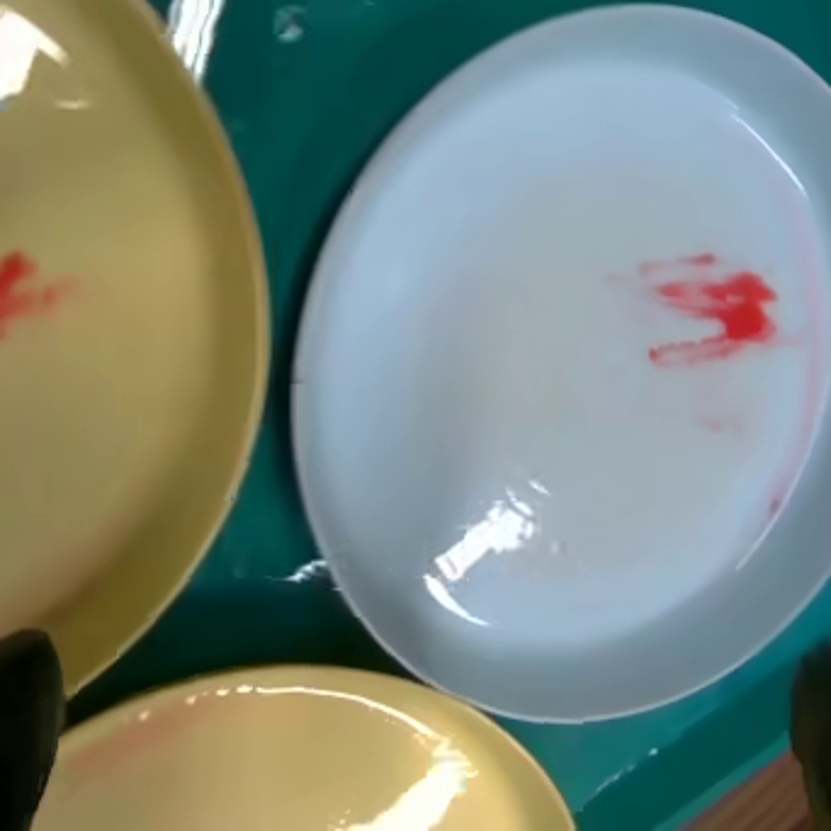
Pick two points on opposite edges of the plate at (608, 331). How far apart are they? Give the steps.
True span ≈ 18.8 cm
Edges: (441, 686), (765, 39)
Span in the image = √((765 − 441)² + (686 − 39)²) = 724 px
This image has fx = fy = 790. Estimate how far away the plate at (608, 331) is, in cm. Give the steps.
Distance from the camera = focal length × true span / span in the image = 790 × 18.8 / 724 = 20.5 cm
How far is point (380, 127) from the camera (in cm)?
18.7
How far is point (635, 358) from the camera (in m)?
0.225
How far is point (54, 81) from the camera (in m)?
0.150
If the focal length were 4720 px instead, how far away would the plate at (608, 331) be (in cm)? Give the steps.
Distance from the camera = focal length × true span / span in the image = 4720 × 18.8 / 724 = 122.6 cm
